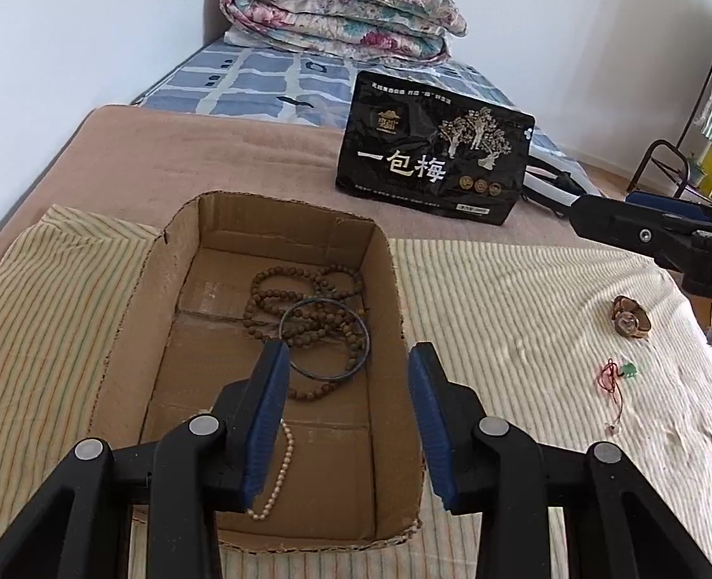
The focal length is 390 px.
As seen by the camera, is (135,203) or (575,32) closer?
(135,203)

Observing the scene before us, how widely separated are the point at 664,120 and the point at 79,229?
8.723 feet

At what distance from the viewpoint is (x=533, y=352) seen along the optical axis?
351 millimetres

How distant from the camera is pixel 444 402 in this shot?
0.293ft

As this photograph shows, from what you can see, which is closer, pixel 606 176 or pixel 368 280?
pixel 368 280

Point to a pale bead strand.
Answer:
(279, 478)

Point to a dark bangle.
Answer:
(323,338)

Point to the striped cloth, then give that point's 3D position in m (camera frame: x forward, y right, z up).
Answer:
(504, 309), at (0.384, 0.153, -0.023)

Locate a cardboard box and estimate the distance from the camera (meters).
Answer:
(126, 335), 0.208 meters

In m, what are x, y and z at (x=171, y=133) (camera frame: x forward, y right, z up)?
(0.481, -0.262, 0.217)

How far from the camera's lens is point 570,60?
145.1 centimetres

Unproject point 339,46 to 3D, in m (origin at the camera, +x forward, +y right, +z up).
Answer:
(1.002, -0.046, 0.716)

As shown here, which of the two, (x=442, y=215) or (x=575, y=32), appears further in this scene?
(x=575, y=32)

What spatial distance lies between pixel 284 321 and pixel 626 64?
2.192m

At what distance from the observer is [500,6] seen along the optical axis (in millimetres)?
1282

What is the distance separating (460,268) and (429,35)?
3.111 ft

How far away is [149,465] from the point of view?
0.224 feet

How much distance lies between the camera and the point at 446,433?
80 mm

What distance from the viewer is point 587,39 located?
1357 millimetres

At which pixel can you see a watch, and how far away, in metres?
[631, 319], 0.389 metres

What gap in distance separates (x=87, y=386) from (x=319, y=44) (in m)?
1.103

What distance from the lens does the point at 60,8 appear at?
0.938ft
